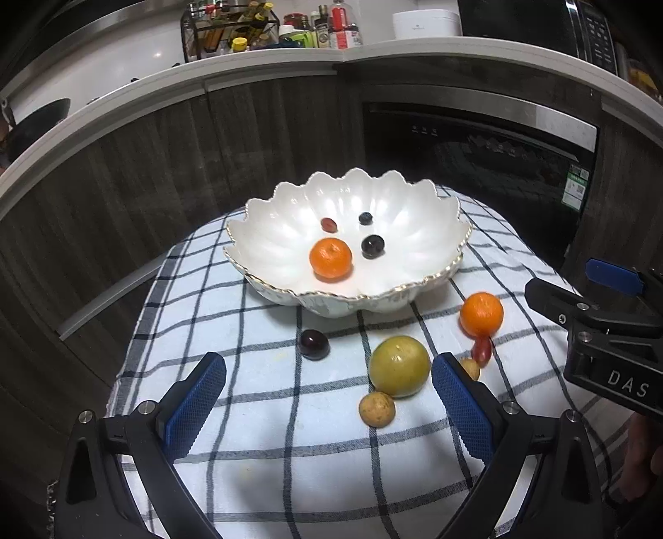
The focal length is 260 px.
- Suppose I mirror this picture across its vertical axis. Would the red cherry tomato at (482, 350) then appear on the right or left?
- Left
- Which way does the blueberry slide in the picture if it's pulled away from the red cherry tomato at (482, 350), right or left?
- Left
